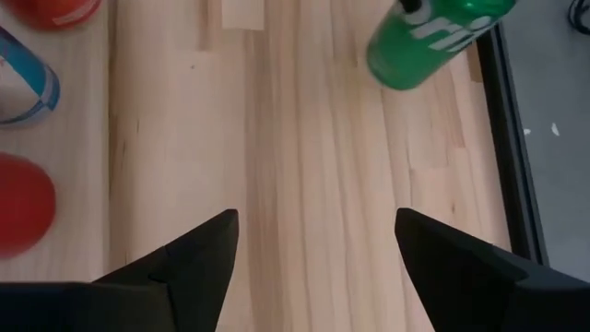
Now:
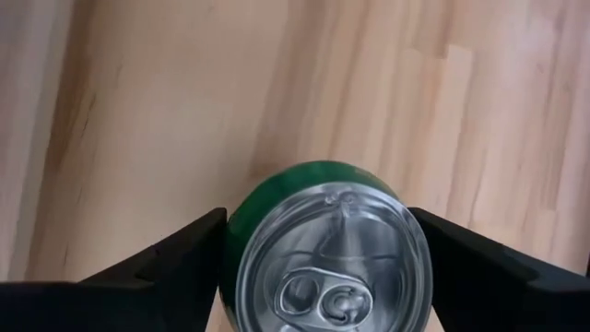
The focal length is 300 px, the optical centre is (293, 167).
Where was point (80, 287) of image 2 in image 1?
on the gripper
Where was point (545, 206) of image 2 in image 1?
[457, 146]
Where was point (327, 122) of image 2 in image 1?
[290, 125]
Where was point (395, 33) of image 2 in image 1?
[319, 57]
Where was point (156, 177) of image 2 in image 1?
[180, 191]
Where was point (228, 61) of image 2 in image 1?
[212, 101]
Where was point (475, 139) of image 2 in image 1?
[394, 113]
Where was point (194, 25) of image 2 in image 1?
[183, 83]
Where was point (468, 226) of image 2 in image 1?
[410, 173]
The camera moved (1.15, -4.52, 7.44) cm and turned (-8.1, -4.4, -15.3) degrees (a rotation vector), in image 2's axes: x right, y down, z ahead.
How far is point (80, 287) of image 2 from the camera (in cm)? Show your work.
In image 1: it moves with the camera, so can't triangulate
Estimated depth ≈ 4.2 cm
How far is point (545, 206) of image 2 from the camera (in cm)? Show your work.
In image 1: (457, 146)
Lens distortion: small
Corrected for the turn = (457, 146) rotated by (8.1, 4.4, 15.3) degrees = (495, 151)
Parallax in y = 151 - 206 = -55 px
Pixels from centre = 151 - 167 = -16 px
Depth = (focal length * move down - pixels from centre * move ahead) / parallax = (300 * (-4.52) - (-16) * 7.44) / (-55) = (-1356 - (-119.04)) / (-55) = -1236.96 / (-55) = 22.5 cm
